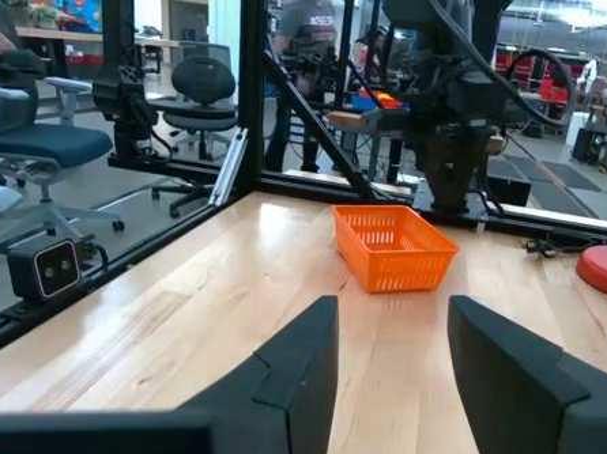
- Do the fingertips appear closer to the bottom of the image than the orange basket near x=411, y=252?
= yes
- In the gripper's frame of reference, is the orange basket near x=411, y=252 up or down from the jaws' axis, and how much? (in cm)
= down 12.1
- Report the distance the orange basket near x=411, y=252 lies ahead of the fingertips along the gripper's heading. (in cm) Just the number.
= 35.4
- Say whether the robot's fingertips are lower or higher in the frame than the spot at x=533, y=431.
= higher
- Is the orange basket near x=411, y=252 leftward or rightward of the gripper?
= right
